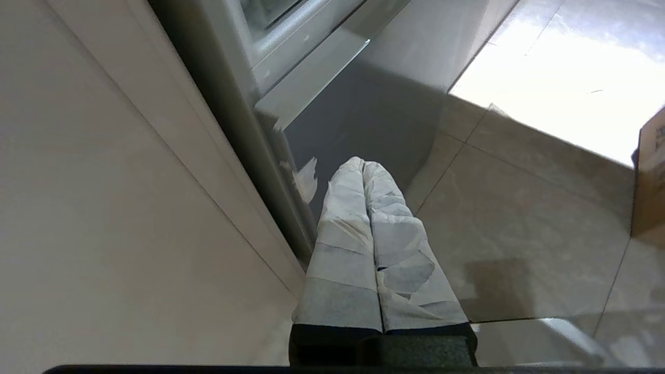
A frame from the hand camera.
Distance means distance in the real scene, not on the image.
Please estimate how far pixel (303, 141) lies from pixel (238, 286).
38.7 centimetres
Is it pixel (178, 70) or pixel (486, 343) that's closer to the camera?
Pixel (178, 70)
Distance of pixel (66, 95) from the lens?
29.2 centimetres
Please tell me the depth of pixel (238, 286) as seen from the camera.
69.0 centimetres
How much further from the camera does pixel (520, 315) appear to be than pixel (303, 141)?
49.6 centimetres
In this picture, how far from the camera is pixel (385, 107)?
63.2 centimetres
